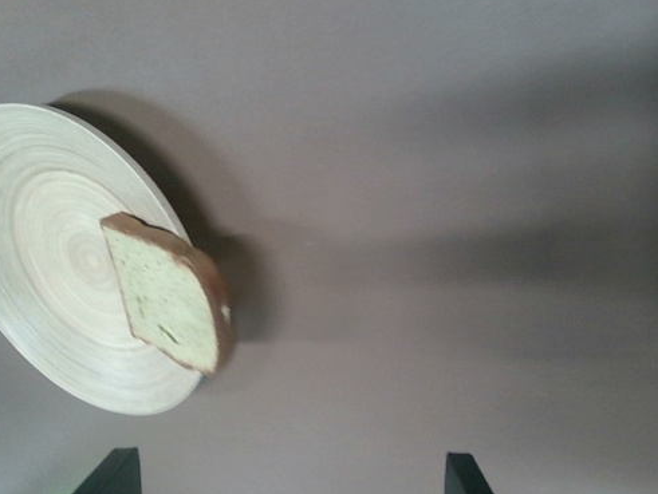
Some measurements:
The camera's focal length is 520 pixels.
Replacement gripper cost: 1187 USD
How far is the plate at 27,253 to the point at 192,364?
Around 232 mm.
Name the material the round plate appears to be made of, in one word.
Wood
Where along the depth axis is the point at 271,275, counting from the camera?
It's 423 mm away.
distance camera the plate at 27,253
512 mm.
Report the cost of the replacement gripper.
1187 USD
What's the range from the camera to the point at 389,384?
419 mm or so.
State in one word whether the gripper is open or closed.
Open
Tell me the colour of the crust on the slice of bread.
Brown
